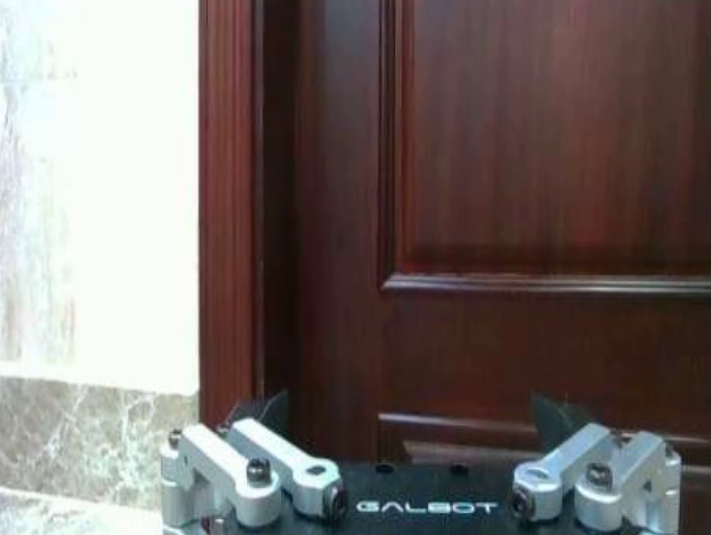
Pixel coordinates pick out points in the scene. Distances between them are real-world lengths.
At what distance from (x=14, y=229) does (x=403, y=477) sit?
761mm

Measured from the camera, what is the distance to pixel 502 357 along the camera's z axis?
2.139ft

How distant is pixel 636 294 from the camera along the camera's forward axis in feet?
1.987

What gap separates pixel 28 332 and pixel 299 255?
1.229 feet

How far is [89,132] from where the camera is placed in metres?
0.693

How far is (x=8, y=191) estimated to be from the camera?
0.728 metres

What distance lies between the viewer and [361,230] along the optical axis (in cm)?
69.4

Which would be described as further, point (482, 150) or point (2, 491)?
point (2, 491)

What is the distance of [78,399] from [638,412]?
705 millimetres

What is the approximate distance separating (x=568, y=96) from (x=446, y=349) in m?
0.288

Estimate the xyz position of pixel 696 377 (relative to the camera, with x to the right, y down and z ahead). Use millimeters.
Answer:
(408, 99, 591)

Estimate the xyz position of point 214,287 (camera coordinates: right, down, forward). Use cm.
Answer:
(-16.7, 1.7, 62.1)

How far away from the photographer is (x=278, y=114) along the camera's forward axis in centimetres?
65.6

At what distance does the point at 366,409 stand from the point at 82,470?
36.9 centimetres

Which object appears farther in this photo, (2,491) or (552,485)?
(2,491)

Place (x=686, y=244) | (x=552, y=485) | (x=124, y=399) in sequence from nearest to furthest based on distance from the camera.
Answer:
1. (x=552, y=485)
2. (x=686, y=244)
3. (x=124, y=399)

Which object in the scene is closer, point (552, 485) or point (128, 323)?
point (552, 485)

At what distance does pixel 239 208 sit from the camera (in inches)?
23.99

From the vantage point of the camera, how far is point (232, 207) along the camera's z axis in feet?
2.007

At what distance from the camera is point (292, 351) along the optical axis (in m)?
0.705

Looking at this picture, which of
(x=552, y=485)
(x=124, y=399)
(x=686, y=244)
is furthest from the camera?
(x=124, y=399)

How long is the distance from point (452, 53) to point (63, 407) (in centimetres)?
61.3

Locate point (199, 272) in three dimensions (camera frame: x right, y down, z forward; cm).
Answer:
(-18.7, 0.4, 62.5)
